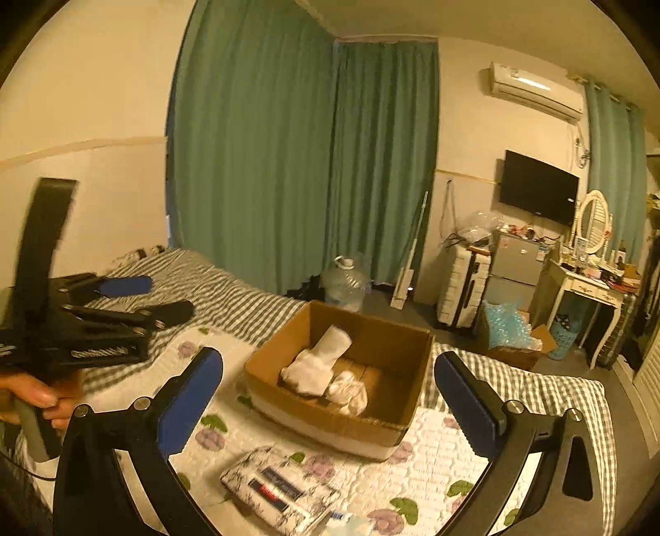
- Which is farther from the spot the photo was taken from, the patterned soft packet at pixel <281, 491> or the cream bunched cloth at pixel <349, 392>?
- The cream bunched cloth is further.
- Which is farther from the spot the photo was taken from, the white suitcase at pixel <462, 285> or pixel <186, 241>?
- The white suitcase at pixel <462, 285> is further.
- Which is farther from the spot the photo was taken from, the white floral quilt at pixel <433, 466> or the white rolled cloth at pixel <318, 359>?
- The white rolled cloth is further.
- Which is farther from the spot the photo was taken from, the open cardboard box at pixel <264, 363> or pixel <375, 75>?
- Pixel <375, 75> is further.
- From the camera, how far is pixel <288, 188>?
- About 169.4 cm.
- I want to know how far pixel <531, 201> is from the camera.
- The camera is 144.7 cm from pixel <531, 201>.
